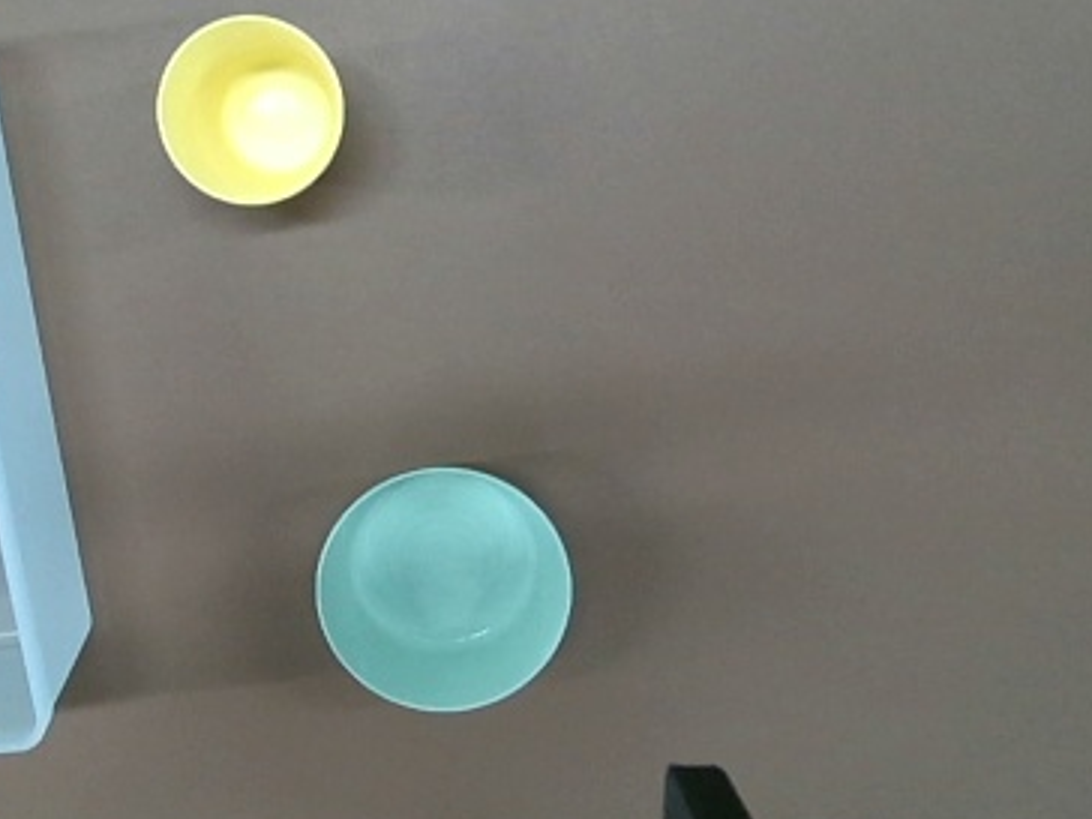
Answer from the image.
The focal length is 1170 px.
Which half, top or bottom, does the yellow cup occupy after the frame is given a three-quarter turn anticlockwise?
Top
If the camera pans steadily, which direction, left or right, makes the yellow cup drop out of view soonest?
Right
